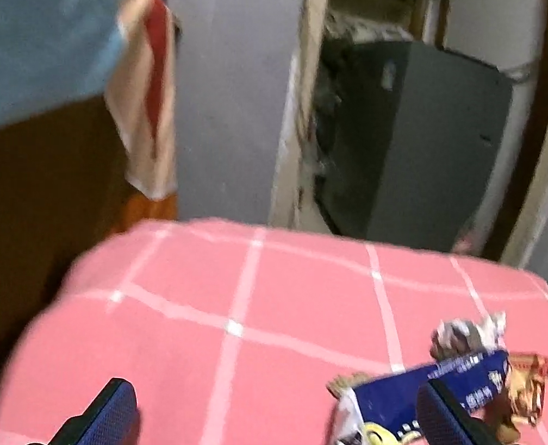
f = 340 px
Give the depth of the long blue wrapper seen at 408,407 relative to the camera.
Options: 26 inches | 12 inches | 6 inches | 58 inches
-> 6 inches
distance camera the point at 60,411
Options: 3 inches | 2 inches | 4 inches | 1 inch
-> 4 inches
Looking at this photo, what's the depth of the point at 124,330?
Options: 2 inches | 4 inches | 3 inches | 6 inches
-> 6 inches
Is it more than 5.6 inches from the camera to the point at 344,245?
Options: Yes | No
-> Yes
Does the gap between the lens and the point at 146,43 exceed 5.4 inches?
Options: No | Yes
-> Yes
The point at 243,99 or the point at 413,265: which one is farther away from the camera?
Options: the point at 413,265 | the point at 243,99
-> the point at 243,99
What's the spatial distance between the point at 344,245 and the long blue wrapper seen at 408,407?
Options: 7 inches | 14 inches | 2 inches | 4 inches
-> 7 inches
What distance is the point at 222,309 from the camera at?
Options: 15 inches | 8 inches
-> 8 inches
